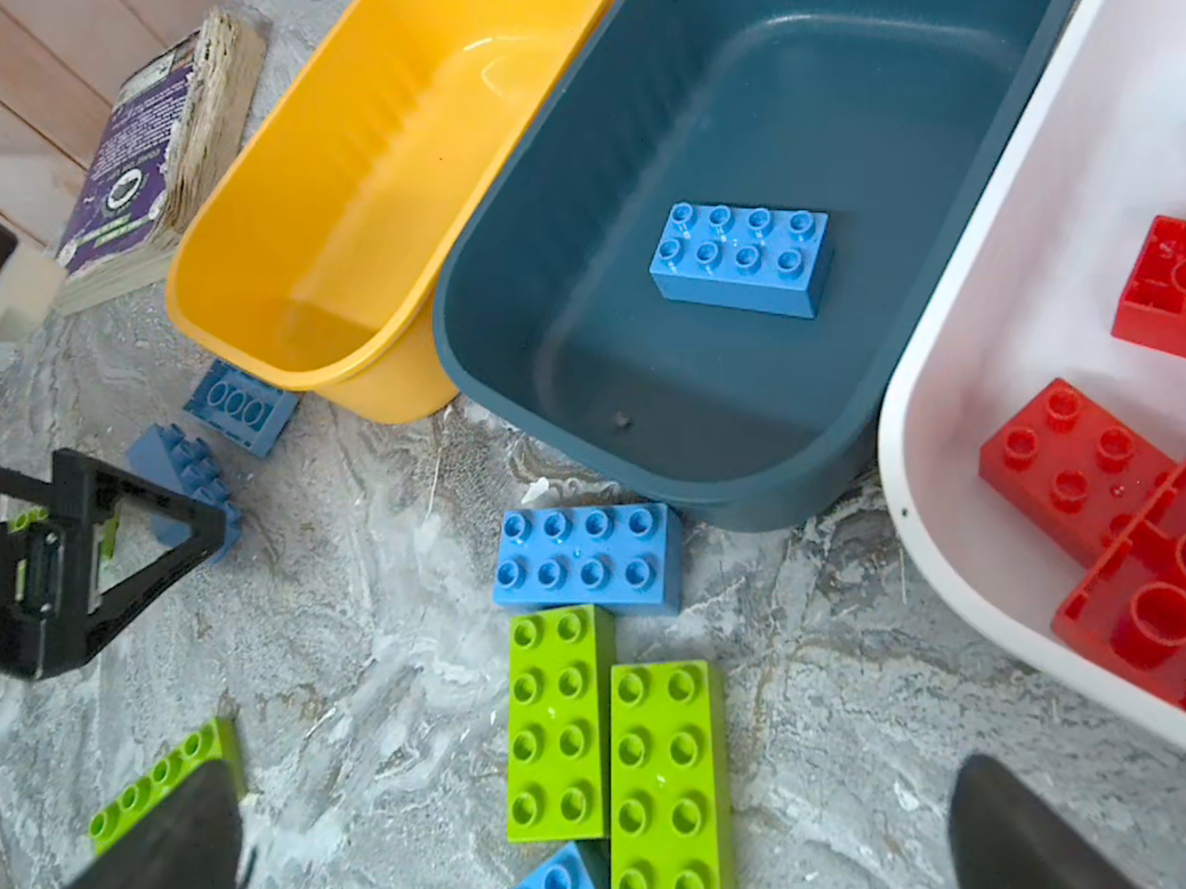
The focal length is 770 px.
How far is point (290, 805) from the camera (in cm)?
28.6
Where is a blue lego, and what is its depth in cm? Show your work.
Position in the image: (603, 555)
Edges: (498, 556), (680, 559)
Apparent size = √((680 - 498)² + (559 - 556)²) = 182 px
True size ≈ 6.6 cm
Distance = focal length · true size / apparent size = 770 · 6.6 / 182 = 27.9 cm
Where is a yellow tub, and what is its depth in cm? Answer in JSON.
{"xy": [321, 236], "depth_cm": 41.8}
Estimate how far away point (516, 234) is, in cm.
30.5
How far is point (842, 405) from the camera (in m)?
0.27
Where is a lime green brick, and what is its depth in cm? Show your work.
Position in the image: (671, 764)
Edges: (610, 796), (727, 794)
Apparent size = √((727 - 610)² + (796 - 794)²) = 117 px
True size ≈ 3.4 cm
Distance = focal length · true size / apparent size = 770 · 3.4 / 117 = 22.4 cm
